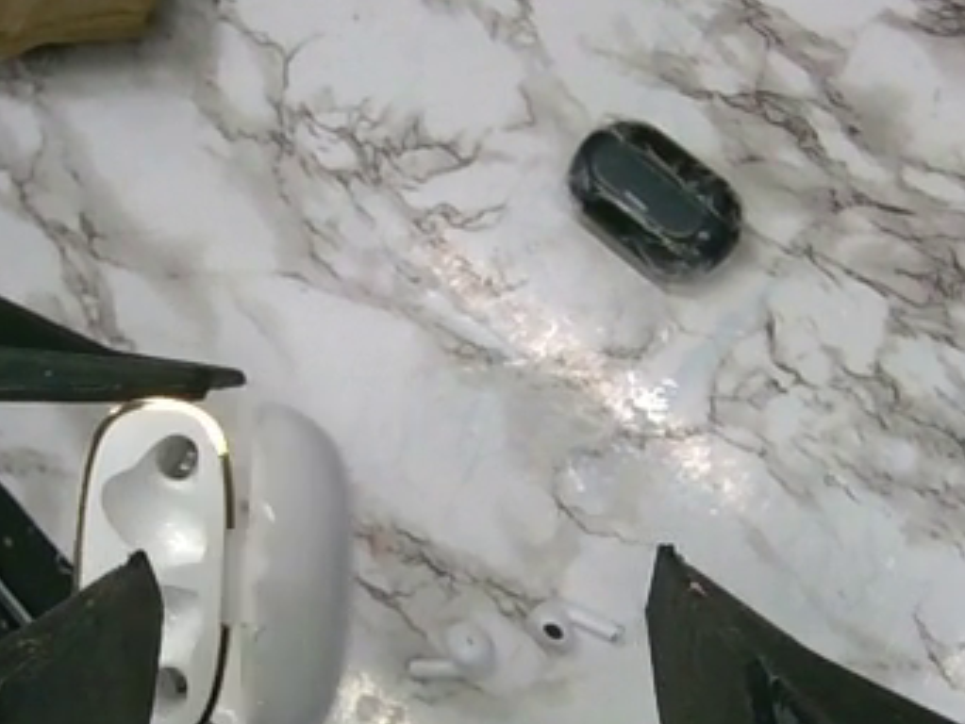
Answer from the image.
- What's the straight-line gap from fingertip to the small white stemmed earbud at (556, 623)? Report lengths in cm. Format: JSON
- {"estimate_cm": 24.1}
